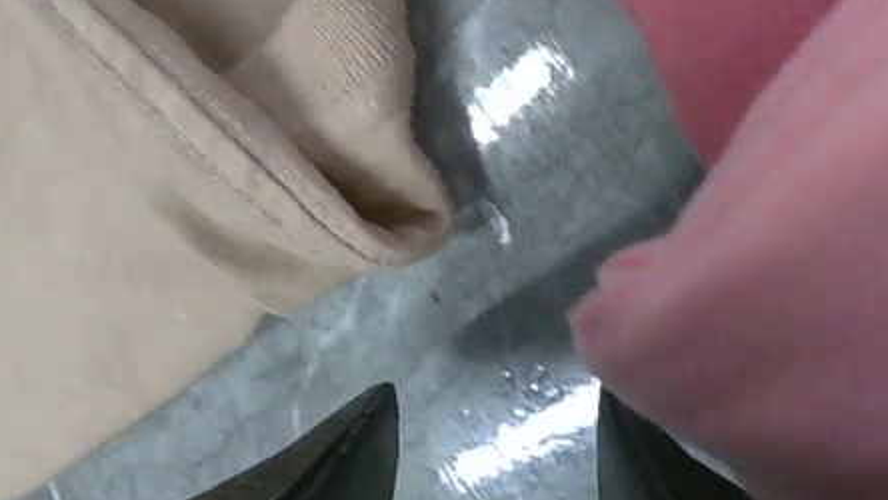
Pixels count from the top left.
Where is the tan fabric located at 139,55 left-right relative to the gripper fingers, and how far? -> For the tan fabric located at 139,55: 0.054 m to the left.
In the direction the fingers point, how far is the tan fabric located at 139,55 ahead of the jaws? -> 0.025 m along the approach axis.
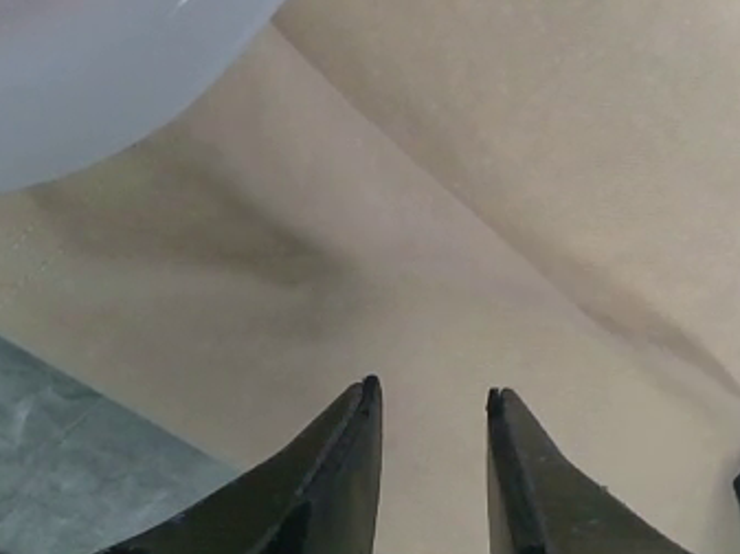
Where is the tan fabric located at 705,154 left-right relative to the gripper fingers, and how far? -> For the tan fabric located at 705,154: 0.081 m to the right.
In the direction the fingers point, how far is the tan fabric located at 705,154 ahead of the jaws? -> 0.131 m along the approach axis.
